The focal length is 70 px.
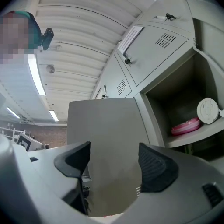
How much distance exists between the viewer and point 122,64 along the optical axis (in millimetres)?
342

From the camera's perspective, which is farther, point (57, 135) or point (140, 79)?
point (57, 135)

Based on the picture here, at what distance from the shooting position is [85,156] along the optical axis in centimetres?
7.5

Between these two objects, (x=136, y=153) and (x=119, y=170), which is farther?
(x=136, y=153)

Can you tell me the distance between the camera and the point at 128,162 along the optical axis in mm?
157

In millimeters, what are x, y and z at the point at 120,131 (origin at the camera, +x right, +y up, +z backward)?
(25, -58, -193)

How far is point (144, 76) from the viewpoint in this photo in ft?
0.721

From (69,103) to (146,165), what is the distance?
9.43 inches

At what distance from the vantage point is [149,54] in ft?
0.609

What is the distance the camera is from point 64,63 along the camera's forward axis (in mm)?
1156

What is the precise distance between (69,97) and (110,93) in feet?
8.127

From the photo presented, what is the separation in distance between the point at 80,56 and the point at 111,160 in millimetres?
1842

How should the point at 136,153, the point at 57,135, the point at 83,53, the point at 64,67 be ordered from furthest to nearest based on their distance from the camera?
the point at 57,135
the point at 64,67
the point at 83,53
the point at 136,153

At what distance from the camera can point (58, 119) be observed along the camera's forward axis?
373.8 cm

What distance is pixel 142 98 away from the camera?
9.03 inches

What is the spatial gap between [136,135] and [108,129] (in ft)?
0.304

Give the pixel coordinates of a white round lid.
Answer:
[207,110]

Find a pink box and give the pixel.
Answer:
(185, 127)

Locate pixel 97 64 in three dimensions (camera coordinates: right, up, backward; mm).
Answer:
(-365, 1200, -1411)
